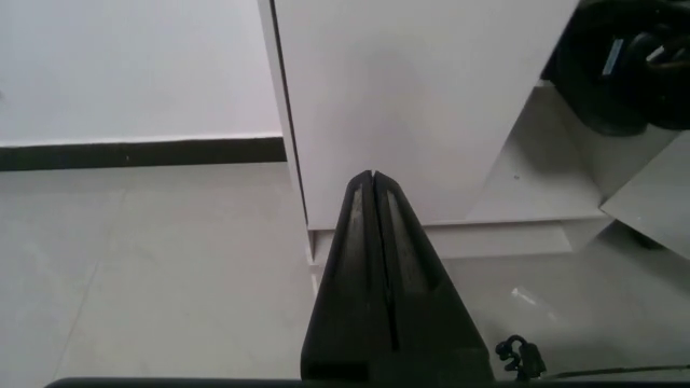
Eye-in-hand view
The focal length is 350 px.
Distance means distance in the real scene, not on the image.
Question: What's the as-the-crow-flies distance from the spot at pixel [114, 227] to the spot at pixel [475, 174]? Tell me briefly.
Answer: Roughly 612 millimetres in a straight line.

Question: How do the spot at pixel [114, 227] and the spot at pixel [318, 167] compare, which is closer to the camera? Tell me briefly.
Answer: That's the spot at pixel [318, 167].

Question: Let me know the depth of the spot at pixel [266, 216]. Tell me briefly.
Answer: It's roughly 646 millimetres from the lens.

Question: I'd like the distance from the camera to the spot at pixel [220, 315]. Tell me briefly.
Answer: It's 551 millimetres away.

Question: Depth to the spot at pixel [475, 174], please. Tell me briefly.
Answer: The depth is 412 millimetres.

Question: How far is the spot at pixel [97, 194] from me, looking through this camera? Tell me briefly.
Answer: I'd say 666 millimetres.

Question: What depth does the camera see the spot at pixel [183, 331] at? Tell me briefly.
Answer: Approximately 537 millimetres.

Question: Estimate the true distance between the spot at pixel [97, 194] and the spot at pixel [183, 331]. Tell me briefly.
Answer: About 334 millimetres apart.

